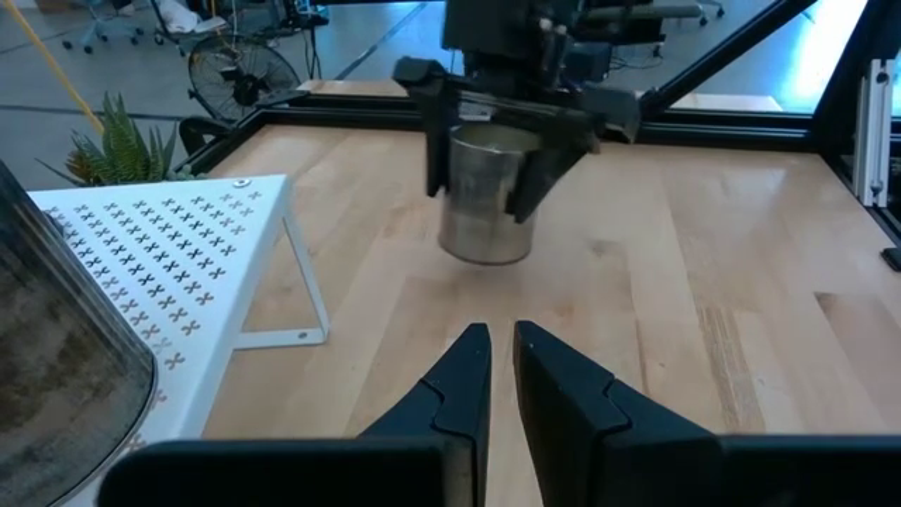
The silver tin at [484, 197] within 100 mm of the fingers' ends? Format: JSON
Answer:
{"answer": false}
